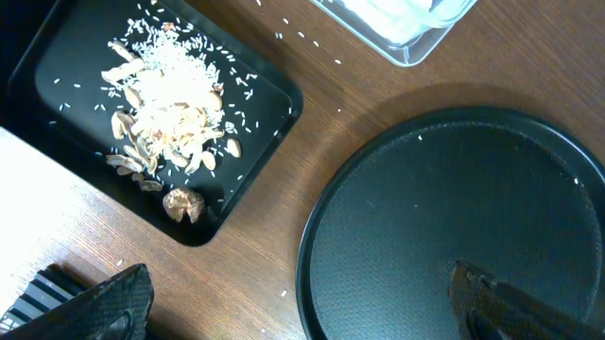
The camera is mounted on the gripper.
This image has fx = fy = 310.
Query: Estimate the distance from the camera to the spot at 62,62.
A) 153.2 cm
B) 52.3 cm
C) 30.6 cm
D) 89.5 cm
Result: C) 30.6 cm
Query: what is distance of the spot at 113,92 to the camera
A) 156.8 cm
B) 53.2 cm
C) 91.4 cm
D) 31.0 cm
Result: D) 31.0 cm
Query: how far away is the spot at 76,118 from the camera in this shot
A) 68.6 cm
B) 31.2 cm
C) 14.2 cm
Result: B) 31.2 cm
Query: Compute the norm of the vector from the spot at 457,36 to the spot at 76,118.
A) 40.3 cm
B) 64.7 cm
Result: A) 40.3 cm
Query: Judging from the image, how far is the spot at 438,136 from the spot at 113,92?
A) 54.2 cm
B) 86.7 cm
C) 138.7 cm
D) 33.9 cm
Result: D) 33.9 cm
